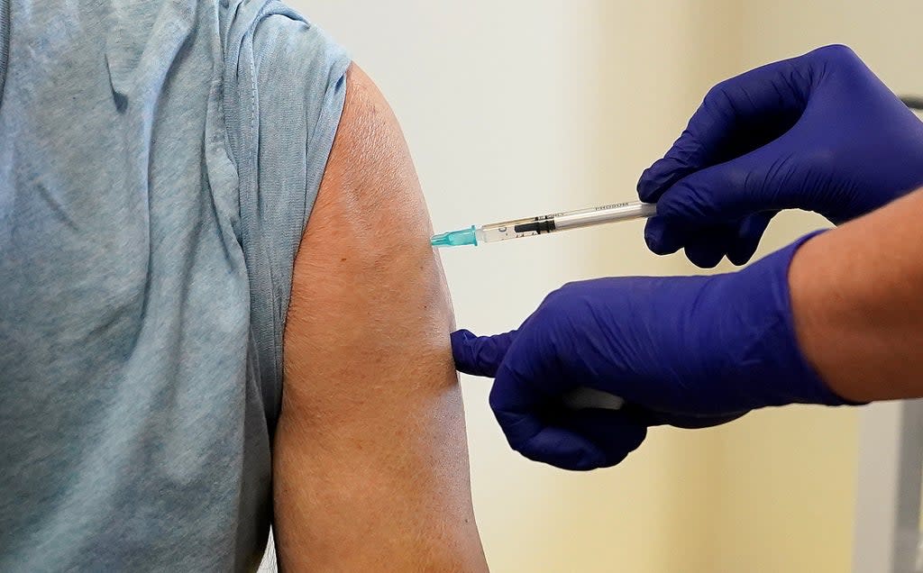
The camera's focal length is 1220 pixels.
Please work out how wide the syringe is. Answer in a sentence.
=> The estimated width of the syringe is 8mm.
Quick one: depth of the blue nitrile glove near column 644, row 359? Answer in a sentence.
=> The blue nitrile glove near column 644, row 359 sits 509mm from the camera.
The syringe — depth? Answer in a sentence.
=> The scene depth at the syringe is 590mm.
